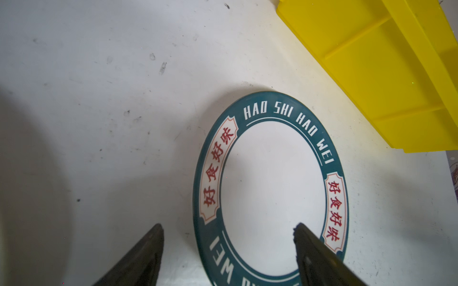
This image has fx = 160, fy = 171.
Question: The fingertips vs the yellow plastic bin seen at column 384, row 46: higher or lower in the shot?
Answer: lower

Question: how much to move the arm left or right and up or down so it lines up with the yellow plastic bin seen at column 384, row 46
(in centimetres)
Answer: right 19.0 cm, then up 9.5 cm

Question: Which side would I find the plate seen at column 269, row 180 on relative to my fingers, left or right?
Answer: right

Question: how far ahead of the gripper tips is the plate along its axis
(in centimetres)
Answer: 6.3 cm

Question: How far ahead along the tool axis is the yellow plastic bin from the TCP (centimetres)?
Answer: 15.5 cm

